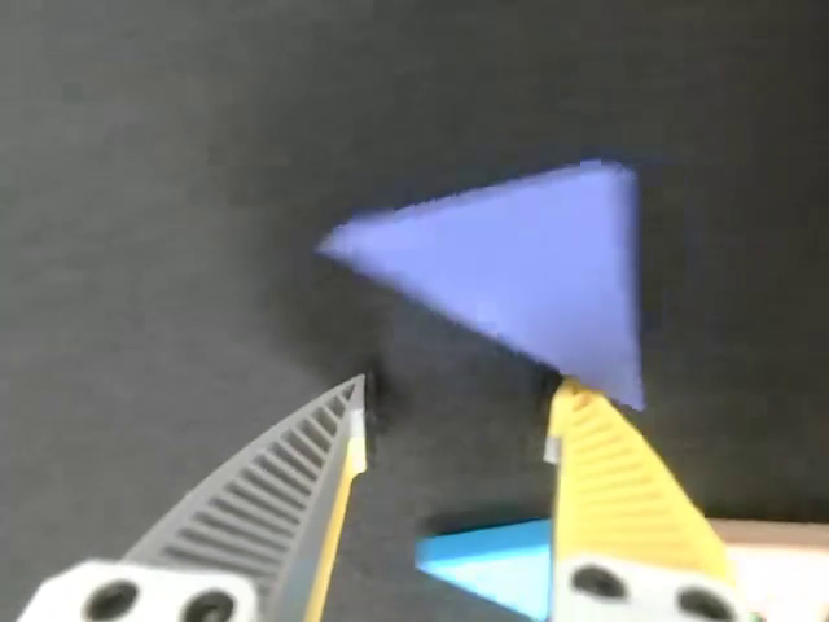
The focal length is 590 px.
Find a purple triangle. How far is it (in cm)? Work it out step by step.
Position in the image: (531, 267)
Edges: (479, 330), (559, 169)
Apparent size = √((559 − 479)² + (330 − 169)²) = 180 px
Physical size ≈ 3.0 cm
Depth = focal length × physical size ÷ apparent size = 590 × 3.0 ÷ 180 = 9.8 cm
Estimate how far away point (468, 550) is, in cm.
12.3
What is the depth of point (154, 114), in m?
0.088
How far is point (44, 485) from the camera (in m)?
0.118
